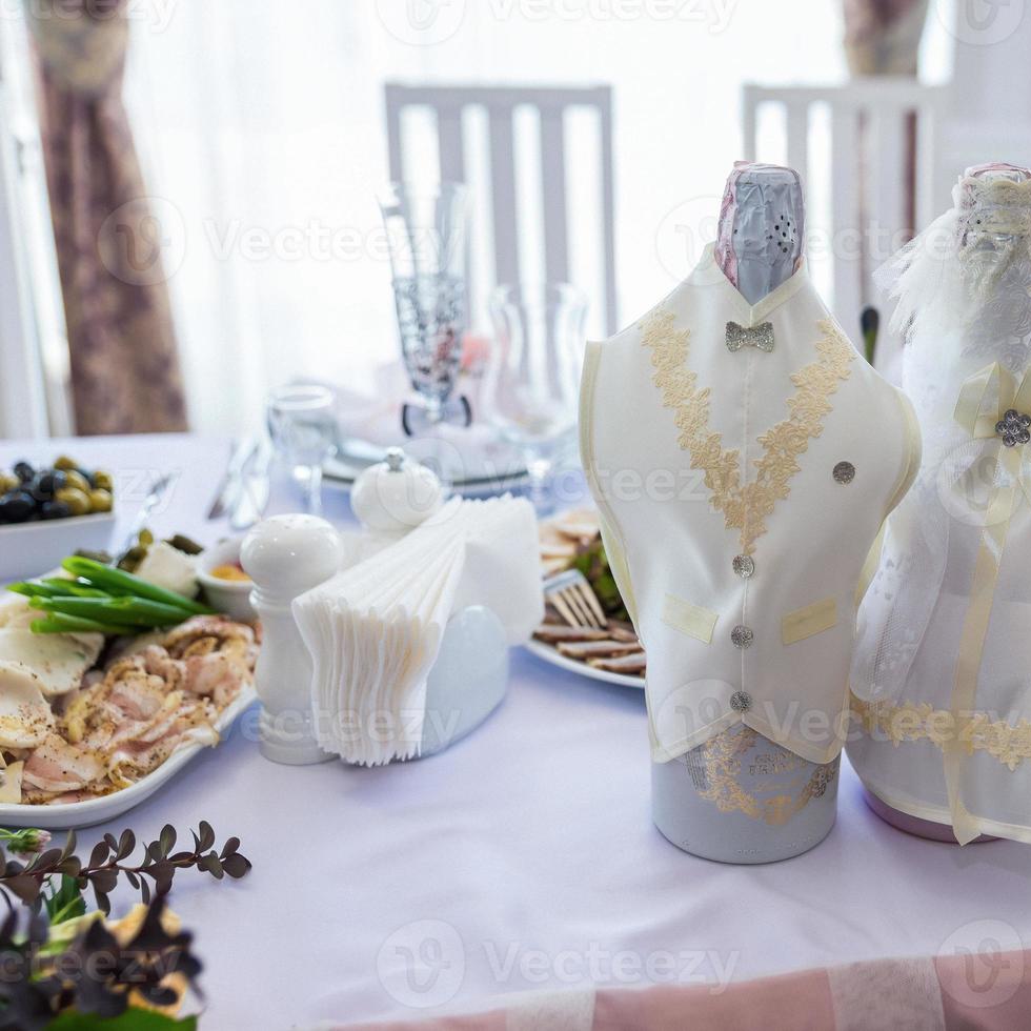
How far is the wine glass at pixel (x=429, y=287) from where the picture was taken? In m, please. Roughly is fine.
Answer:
1.3
